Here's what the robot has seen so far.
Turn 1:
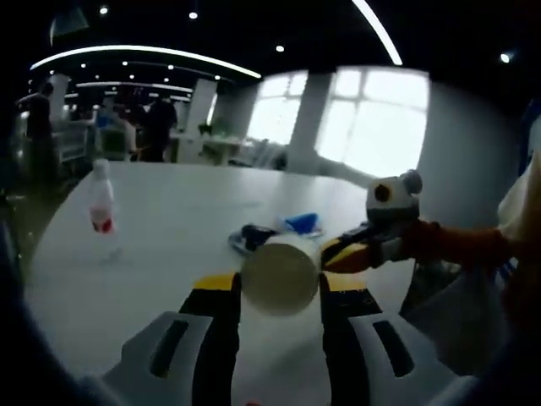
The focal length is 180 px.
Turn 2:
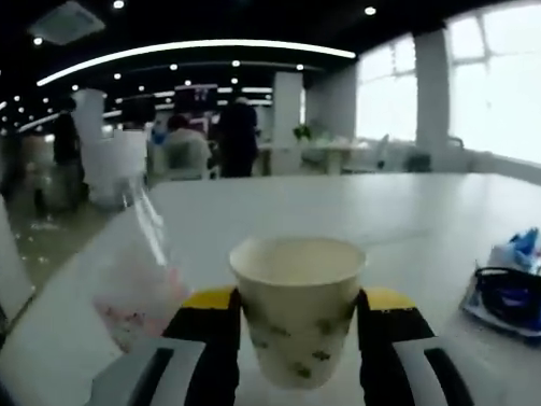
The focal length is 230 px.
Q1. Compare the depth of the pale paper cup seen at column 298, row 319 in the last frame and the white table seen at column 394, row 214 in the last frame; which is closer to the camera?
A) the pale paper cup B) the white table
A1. A

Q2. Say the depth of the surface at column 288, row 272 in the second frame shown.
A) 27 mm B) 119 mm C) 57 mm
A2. B

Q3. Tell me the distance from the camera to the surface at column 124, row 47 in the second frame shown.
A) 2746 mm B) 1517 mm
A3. A

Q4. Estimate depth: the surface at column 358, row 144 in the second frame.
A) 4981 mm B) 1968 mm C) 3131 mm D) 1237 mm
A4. C

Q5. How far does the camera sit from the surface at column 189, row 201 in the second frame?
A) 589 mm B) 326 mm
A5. A

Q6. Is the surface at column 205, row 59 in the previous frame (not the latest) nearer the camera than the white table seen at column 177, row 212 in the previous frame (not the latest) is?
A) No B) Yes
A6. A

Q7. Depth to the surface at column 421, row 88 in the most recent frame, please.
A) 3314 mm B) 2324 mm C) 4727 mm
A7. B

